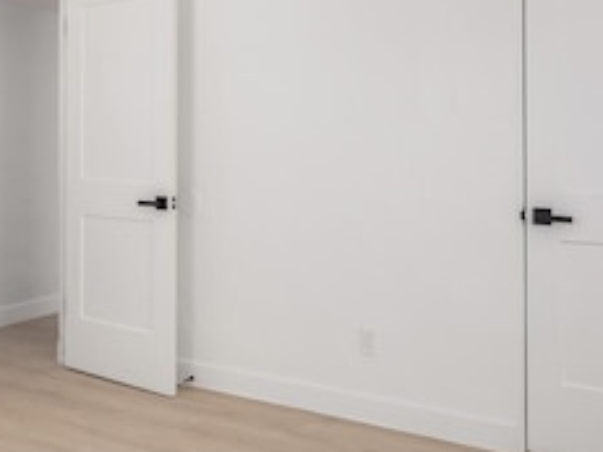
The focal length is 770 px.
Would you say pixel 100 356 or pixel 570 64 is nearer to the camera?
pixel 570 64

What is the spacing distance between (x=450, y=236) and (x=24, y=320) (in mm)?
3472

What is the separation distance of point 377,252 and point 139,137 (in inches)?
53.9

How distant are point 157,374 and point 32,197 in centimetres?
227

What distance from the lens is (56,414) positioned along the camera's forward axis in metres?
3.67

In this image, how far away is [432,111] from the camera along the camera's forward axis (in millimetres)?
3456

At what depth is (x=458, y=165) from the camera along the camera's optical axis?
135 inches

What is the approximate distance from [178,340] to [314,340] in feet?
2.69

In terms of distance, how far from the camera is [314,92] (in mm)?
3719

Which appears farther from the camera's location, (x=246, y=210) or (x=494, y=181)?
(x=246, y=210)

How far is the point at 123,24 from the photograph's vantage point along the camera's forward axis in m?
3.97

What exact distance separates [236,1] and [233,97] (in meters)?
0.50

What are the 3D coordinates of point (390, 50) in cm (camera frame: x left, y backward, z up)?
(-40, -352, 81)

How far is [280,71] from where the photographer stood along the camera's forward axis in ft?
12.5

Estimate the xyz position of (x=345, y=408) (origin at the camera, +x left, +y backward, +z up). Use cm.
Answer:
(-19, -378, -83)

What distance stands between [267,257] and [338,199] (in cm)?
49

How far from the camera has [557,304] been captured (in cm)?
332

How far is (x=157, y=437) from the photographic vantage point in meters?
3.45

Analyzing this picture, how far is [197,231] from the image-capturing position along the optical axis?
4119mm

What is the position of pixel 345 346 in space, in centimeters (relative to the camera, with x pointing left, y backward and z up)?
(-19, -377, -55)
